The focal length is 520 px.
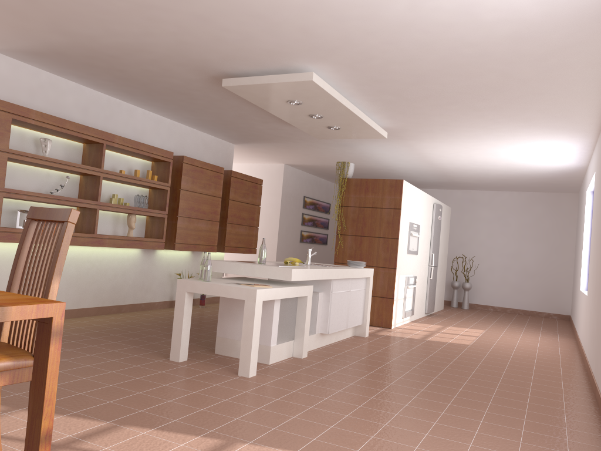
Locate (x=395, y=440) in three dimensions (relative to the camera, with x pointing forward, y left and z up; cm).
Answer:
(279, -51, -115)

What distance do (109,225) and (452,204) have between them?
25.2 ft

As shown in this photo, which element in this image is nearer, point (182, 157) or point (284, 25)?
point (284, 25)

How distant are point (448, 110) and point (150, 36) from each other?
2985 mm

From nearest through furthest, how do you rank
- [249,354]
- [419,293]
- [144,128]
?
[249,354] < [144,128] < [419,293]

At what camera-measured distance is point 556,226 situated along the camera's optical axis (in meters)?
10.4

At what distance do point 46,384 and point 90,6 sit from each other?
2.84 m

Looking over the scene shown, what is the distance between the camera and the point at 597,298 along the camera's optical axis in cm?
461

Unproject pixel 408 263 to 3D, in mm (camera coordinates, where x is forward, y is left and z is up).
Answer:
(7530, -1567, -556)

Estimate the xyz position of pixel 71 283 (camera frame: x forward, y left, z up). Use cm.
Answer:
(560, 246, -62)

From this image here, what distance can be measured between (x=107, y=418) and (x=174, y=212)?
4045 mm

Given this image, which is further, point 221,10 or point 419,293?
point 419,293

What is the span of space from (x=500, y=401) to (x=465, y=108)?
9.34ft

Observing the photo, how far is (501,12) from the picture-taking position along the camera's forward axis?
3.14m

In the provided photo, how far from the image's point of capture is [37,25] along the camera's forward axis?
13.1 feet

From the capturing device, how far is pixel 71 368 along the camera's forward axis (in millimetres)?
3639

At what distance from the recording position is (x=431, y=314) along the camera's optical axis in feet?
29.8

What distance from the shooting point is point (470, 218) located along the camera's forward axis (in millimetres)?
11113

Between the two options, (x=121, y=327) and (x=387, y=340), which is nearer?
(x=121, y=327)

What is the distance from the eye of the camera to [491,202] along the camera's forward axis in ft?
35.9

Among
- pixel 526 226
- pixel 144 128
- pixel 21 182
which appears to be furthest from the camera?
pixel 526 226

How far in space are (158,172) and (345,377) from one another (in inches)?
145

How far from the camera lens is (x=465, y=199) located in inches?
440
